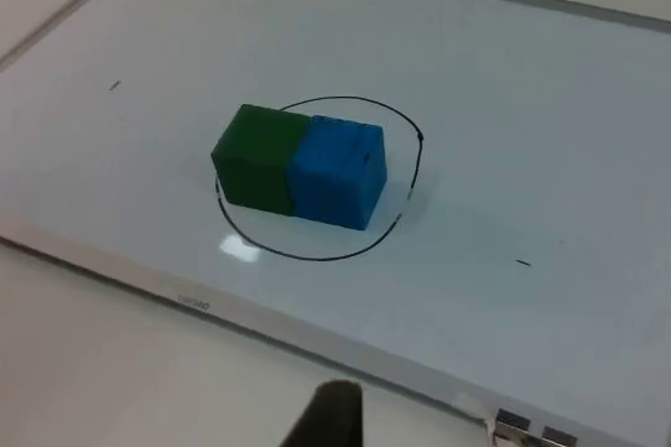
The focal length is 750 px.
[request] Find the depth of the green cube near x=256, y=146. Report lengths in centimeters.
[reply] It's roughly 47.1 centimeters from the lens.
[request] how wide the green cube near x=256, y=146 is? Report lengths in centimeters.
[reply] 5.0 centimeters wide.
